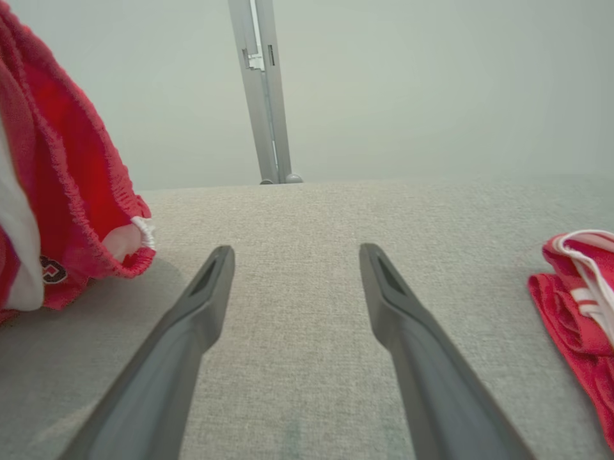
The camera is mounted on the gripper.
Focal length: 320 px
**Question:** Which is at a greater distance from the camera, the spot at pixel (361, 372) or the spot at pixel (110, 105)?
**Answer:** The spot at pixel (110, 105), I'd say.

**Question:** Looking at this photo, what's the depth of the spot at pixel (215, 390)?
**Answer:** I'd say 17 cm.

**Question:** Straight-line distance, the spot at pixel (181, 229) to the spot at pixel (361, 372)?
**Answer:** I get 22 cm.

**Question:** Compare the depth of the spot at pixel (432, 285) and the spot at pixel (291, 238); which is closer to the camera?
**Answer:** Going with the spot at pixel (432, 285).

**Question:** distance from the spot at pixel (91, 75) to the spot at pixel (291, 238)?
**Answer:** I get 64 cm.

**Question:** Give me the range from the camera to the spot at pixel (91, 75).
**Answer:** 62 cm.

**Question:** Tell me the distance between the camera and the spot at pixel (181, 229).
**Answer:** Estimated at 31 cm.

